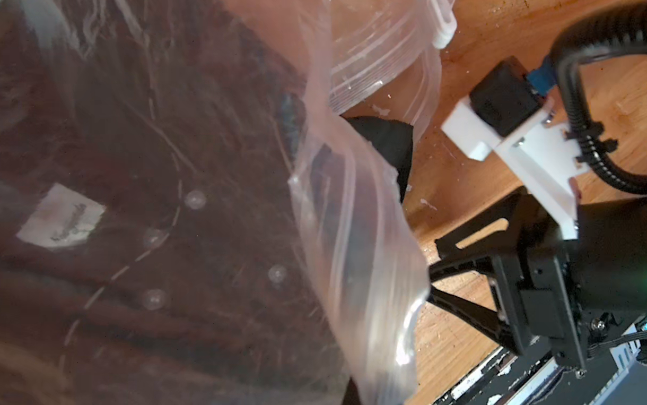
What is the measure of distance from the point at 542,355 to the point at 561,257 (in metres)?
0.229

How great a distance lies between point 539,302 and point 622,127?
335 millimetres

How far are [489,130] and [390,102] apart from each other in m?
0.138

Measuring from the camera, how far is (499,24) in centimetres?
33.4

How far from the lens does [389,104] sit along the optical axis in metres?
0.303

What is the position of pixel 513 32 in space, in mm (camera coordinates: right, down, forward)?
(195, -163, 338)

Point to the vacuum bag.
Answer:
(353, 223)

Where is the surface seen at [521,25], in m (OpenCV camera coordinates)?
(0.206, -0.173, 0.341)

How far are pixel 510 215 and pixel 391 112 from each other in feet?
0.431

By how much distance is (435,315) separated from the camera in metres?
0.311

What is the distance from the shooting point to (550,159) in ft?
0.532

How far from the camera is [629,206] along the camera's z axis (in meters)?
0.163

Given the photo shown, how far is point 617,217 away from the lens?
0.538 ft

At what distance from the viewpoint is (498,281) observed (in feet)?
0.637

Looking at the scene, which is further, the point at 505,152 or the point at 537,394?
the point at 537,394

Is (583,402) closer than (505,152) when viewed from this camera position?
No

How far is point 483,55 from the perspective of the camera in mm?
328
